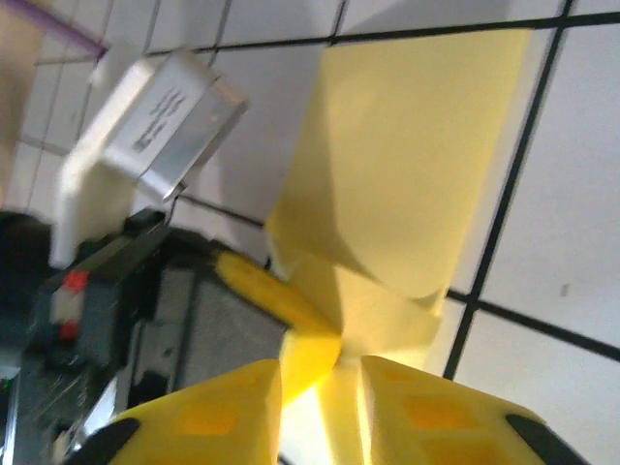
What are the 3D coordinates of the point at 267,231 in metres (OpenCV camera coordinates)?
(-0.022, -0.003, 0.201)

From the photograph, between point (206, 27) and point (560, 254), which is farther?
point (206, 27)

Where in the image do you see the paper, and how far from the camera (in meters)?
(417,145), 0.155 meters

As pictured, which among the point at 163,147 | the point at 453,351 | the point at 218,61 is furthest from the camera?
the point at 218,61

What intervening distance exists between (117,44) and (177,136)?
314mm

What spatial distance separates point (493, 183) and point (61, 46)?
1.704 feet

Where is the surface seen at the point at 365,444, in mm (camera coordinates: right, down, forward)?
(22, 82, 149)

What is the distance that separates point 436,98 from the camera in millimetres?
153

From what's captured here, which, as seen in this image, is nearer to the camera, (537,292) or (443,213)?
(537,292)

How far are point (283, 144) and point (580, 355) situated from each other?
155mm

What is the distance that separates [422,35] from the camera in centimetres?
16.0

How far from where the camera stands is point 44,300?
3.95 inches

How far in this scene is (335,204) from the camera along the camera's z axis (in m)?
0.176

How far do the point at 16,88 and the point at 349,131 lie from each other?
0.599m

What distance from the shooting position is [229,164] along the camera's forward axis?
0.748ft

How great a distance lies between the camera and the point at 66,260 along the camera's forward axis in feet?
0.399

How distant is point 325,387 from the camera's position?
166 millimetres

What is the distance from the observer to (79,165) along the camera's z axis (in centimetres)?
11.1
